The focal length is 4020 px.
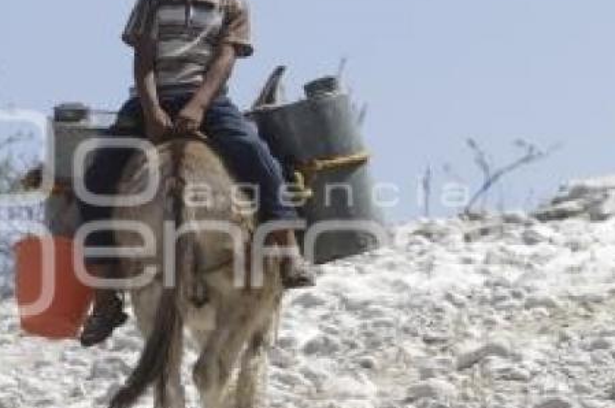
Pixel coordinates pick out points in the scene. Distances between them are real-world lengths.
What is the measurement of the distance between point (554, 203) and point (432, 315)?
320 inches

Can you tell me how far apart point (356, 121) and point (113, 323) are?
5.50ft

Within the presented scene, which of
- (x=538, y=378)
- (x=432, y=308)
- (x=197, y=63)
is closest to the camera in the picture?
(x=197, y=63)

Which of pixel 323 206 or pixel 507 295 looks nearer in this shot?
pixel 323 206

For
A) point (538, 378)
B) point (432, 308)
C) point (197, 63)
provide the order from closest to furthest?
point (197, 63), point (538, 378), point (432, 308)

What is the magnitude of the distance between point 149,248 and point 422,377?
6.11 metres

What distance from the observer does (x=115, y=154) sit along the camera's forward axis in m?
15.2

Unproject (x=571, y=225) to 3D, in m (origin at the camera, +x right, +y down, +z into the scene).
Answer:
(1.95, 0.16, 29.63)

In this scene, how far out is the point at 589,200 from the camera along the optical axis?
31102 mm

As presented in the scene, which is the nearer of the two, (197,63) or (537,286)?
(197,63)

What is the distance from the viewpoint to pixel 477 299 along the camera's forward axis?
24.8 metres

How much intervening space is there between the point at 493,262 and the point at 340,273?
3.49 ft

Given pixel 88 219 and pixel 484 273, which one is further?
pixel 484 273

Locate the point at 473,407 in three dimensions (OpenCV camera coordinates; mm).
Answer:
(748, 918, 18144)

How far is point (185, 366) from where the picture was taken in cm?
2183

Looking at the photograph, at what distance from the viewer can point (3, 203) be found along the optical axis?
117 ft

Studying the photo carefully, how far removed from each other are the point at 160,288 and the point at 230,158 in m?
0.75

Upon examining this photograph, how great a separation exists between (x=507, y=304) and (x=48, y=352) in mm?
3158

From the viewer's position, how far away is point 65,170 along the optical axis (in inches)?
617

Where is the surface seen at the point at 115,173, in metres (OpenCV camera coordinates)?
(-0.72, -0.12, 15.12)

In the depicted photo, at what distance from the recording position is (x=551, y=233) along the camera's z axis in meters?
29.0

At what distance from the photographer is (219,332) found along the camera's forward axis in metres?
14.7

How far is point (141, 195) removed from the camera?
14.5m
